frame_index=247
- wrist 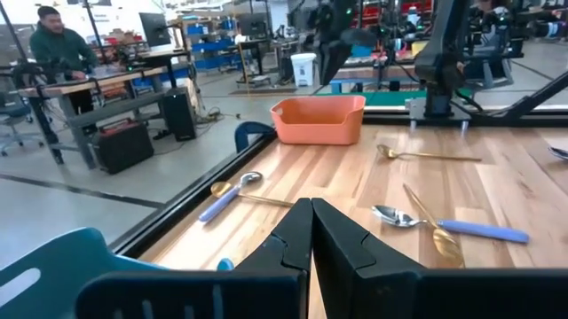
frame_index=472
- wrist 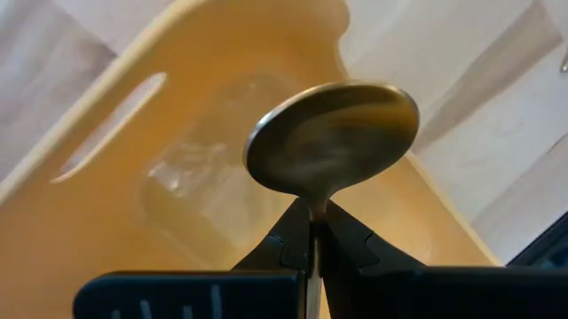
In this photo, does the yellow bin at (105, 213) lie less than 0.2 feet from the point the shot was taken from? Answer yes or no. no
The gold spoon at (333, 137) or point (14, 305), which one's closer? the gold spoon at (333, 137)
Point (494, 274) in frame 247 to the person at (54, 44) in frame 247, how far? 12.9 feet
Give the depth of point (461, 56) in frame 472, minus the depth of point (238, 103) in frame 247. -15.9 feet
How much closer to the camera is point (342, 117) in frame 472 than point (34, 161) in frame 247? 11.0 feet
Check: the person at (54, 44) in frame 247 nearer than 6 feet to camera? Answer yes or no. no
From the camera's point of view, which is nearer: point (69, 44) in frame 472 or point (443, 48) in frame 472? point (69, 44) in frame 472
